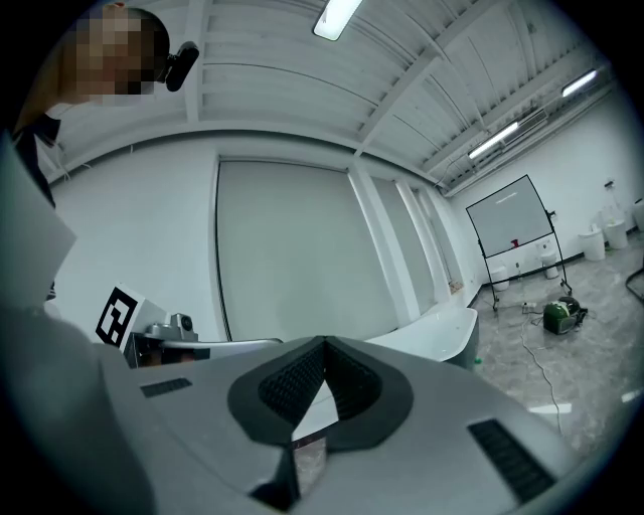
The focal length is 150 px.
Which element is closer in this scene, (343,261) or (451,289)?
(343,261)

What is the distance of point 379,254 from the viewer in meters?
1.686

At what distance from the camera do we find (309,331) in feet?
3.775

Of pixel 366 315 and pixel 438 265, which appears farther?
pixel 438 265

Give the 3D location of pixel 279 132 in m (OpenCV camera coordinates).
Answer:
(-0.521, -1.488, 1.436)

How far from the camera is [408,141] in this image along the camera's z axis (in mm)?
1920

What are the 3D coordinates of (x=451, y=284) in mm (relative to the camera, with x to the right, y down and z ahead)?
(2375, 471, 2313)

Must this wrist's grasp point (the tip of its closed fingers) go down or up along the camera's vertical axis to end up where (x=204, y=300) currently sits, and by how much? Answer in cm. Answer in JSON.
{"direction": "down", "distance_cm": 19.3}

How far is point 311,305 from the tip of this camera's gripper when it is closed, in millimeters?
1165

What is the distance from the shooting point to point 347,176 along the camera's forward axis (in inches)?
75.72

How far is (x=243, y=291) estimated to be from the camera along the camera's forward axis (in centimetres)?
103.7

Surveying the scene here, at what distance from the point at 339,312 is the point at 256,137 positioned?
1.982 m

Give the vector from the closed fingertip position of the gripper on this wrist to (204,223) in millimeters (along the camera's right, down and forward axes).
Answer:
(-809, -294, 765)

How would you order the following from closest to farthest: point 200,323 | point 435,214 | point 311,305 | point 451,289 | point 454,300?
point 200,323
point 311,305
point 454,300
point 451,289
point 435,214

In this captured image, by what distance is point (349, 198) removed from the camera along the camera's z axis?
179.2 cm

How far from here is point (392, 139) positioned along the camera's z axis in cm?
186.6

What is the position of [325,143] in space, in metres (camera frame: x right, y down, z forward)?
(0.024, -1.513, 1.700)

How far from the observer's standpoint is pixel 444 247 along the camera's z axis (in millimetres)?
2557

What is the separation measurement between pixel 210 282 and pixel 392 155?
2.942m

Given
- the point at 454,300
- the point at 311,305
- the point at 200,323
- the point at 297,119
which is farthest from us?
the point at 454,300

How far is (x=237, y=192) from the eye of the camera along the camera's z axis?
1.230 m

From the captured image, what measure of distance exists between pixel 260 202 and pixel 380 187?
71.63 inches

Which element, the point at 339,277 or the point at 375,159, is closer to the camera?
the point at 339,277

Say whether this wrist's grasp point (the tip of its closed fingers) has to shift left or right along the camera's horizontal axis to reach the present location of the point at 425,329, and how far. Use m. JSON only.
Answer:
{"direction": "right", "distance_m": 1.037}

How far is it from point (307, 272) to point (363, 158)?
187.4 centimetres

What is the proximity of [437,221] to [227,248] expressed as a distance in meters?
3.493

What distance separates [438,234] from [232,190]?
136.85 inches
